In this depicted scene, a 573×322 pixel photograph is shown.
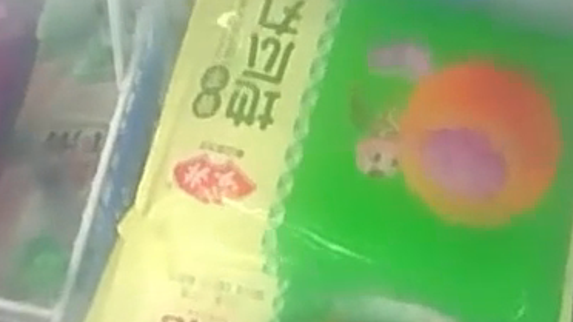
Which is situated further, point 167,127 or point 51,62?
point 51,62

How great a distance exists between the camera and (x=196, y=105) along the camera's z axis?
485 mm

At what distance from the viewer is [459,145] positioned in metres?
0.477

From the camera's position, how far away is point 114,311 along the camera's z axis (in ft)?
1.712

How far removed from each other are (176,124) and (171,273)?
9.1 centimetres

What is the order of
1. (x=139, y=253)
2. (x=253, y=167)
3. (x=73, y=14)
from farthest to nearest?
(x=73, y=14)
(x=139, y=253)
(x=253, y=167)

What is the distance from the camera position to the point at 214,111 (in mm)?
480

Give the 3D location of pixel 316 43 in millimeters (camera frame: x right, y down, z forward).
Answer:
(16, -62, 487)

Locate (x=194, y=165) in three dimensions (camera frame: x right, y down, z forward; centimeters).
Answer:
(-4.6, 0.2, 47.0)

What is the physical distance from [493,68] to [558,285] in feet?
0.380

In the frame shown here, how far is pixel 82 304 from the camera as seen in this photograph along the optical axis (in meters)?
0.534

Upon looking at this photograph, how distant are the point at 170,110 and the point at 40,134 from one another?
9.42 inches

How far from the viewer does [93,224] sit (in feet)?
1.826

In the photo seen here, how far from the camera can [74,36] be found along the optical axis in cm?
63.7

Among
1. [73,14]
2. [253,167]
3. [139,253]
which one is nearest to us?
[253,167]

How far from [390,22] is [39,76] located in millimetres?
290

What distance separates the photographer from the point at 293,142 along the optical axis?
471 mm

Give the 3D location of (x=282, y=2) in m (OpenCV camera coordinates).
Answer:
(-0.002, -0.085, 0.494)

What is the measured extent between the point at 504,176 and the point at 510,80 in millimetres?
51

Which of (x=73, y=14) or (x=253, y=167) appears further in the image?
(x=73, y=14)

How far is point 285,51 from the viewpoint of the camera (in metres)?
0.485

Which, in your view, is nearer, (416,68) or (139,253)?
(416,68)

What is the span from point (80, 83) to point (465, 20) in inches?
11.66
